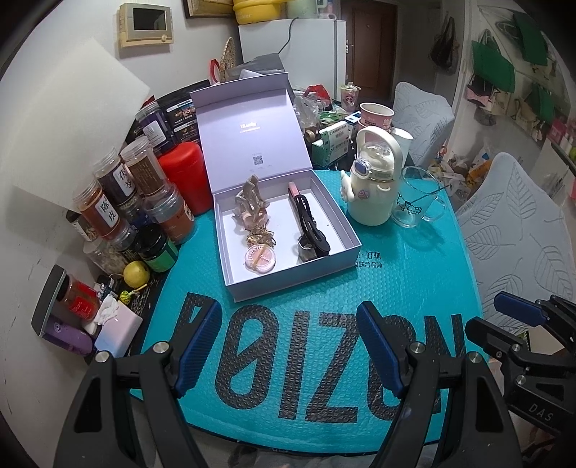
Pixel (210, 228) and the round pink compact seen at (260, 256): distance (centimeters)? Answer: I'd say 14.8 centimeters.
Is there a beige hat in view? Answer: No
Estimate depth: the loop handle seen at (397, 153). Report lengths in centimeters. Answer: The camera is 28.8 centimeters from the loop handle seen at (397, 153).
